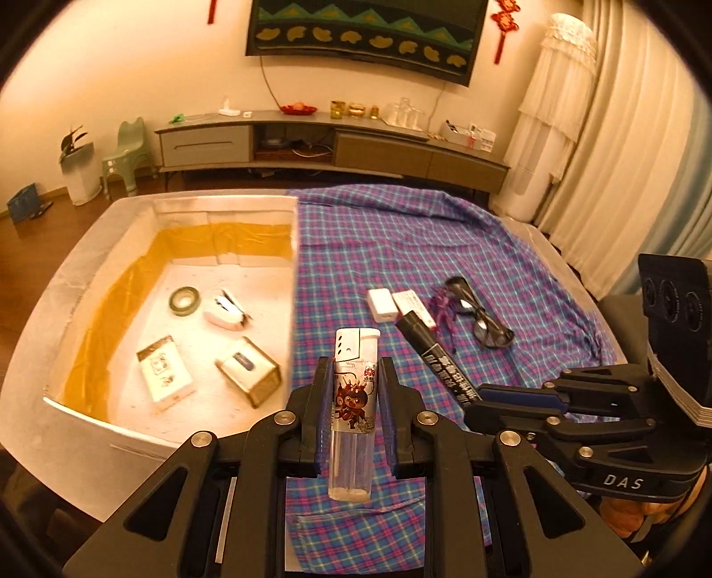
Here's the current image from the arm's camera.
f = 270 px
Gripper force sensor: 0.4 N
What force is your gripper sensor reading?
0.4 N

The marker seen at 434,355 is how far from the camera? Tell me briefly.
I'd estimate 14.2 cm.

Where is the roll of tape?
In the white open box.

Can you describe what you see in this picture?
In a living room, two black grippers work over a table with a white open box of small items and a plaid cloth with a few things on it.

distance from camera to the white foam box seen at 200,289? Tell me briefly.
Close to 37.4 cm.

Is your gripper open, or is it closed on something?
It is closed on an object.

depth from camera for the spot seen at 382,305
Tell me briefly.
I'd estimate 38.3 cm.

